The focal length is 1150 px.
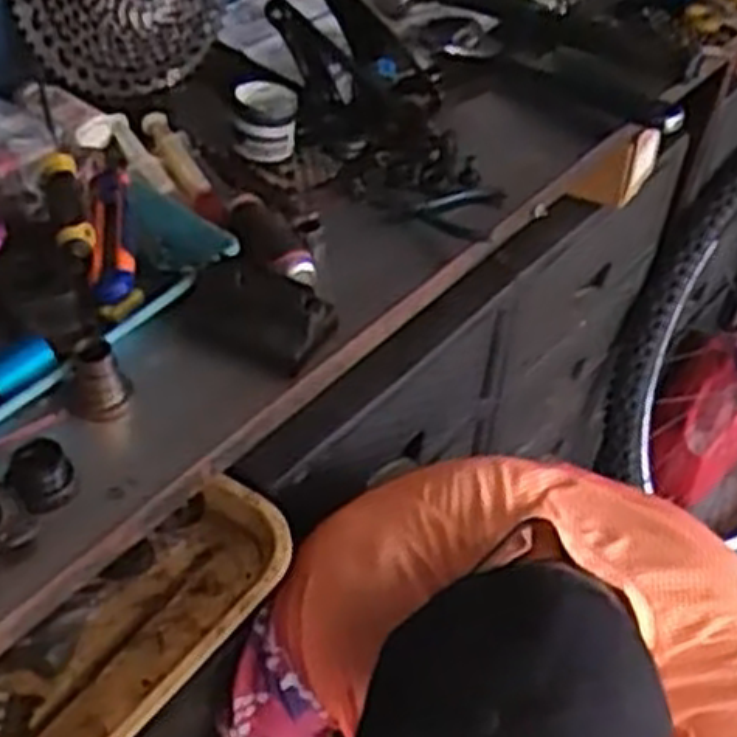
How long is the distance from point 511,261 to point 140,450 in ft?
1.418

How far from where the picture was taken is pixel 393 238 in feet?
3.042

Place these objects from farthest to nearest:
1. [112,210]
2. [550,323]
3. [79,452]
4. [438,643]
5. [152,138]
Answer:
[550,323] > [152,138] > [112,210] > [79,452] > [438,643]

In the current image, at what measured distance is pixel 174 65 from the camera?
3.324ft

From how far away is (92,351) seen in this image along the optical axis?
752 mm

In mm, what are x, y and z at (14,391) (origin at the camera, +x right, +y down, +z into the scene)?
(-228, 15, 751)

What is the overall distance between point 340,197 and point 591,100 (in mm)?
285

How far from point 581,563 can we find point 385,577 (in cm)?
14.2

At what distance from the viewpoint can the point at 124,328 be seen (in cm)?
80.5

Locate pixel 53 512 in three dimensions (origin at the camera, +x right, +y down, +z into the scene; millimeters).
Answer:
(-193, 89, 707)

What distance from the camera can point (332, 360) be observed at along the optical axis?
31.25 inches

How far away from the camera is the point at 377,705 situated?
0.632 metres

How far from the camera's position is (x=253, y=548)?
2.708ft

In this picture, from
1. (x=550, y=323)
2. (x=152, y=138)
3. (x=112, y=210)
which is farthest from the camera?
(x=550, y=323)

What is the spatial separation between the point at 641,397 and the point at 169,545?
771mm

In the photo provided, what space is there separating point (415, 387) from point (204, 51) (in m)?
0.348

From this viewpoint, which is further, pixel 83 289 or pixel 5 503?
pixel 83 289

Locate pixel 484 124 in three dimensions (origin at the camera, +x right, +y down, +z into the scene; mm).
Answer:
(107, -223, 1066)

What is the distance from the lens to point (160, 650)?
0.758 metres

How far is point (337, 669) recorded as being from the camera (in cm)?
86.4

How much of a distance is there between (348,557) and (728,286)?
111.6cm

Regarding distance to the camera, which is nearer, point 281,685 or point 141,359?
point 141,359

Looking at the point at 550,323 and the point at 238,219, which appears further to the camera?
the point at 550,323
